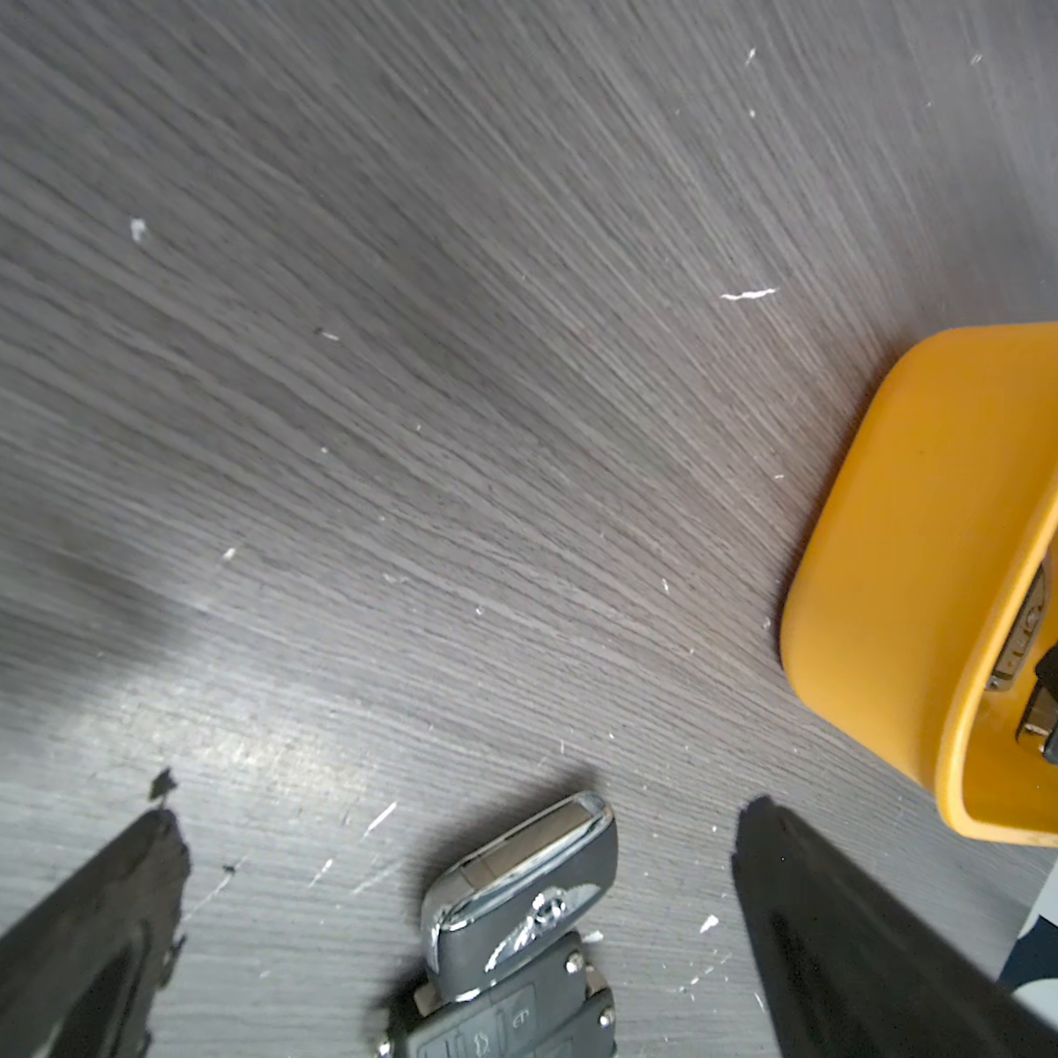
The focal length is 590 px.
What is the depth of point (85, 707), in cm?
11.5
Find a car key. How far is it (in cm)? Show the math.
Pixel: (502, 905)
Opposite edges: (425, 954), (617, 836)
Size in the image = sqrt((617 - 425)^2 + (954 - 836)^2) = 225 px
Real size: about 6.4 cm
Distance = focal length * real size / size in the image = 590 * 6.4 / 225 = 16.8 cm
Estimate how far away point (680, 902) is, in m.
0.236
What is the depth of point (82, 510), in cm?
10.7
